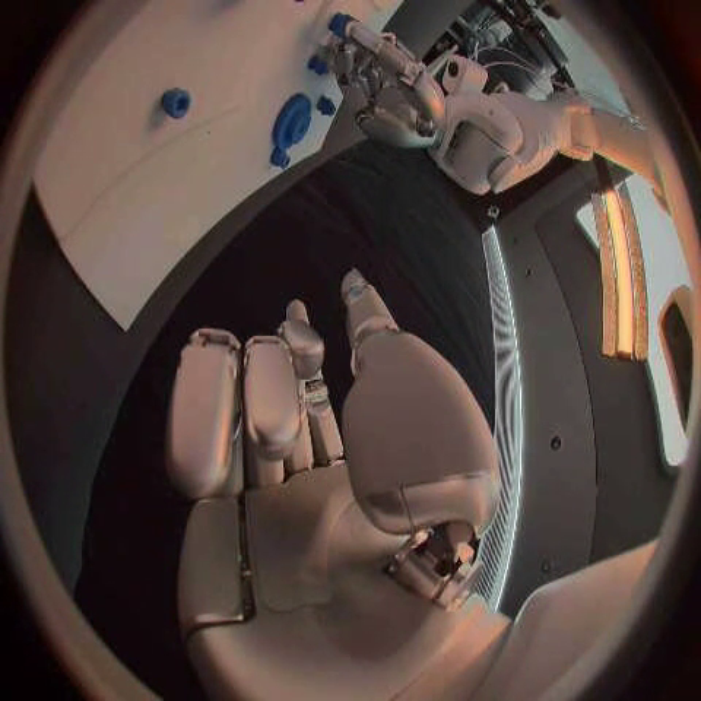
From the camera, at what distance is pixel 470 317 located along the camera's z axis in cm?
134.5

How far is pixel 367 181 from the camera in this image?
1.055m

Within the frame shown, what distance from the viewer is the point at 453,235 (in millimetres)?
1569

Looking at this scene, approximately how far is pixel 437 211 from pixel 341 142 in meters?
1.514

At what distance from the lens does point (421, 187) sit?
1.475m

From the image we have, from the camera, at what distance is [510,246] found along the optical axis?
175.2cm

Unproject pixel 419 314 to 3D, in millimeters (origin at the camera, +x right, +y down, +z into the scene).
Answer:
(395, -148, 1001)

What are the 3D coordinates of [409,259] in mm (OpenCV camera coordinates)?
(374, -422, 1071)

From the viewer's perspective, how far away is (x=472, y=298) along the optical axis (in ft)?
4.757

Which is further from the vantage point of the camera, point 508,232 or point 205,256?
point 508,232

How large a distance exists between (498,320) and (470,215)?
151.9 centimetres

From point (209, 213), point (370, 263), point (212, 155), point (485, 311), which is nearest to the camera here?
point (212, 155)

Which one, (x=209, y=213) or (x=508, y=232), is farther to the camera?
(x=508, y=232)

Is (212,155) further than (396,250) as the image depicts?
No

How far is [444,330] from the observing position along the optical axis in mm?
1097

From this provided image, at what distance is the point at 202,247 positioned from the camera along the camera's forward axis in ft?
0.678

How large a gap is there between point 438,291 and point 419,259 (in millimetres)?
205

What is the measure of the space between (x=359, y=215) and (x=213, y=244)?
0.866 meters

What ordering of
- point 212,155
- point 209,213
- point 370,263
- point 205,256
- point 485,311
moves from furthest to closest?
point 485,311, point 370,263, point 205,256, point 209,213, point 212,155

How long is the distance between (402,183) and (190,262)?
5.218 feet

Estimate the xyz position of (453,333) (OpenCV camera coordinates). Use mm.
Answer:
(686, -81, 1144)

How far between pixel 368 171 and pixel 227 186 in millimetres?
1255

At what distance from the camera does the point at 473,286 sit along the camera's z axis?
1.533 meters
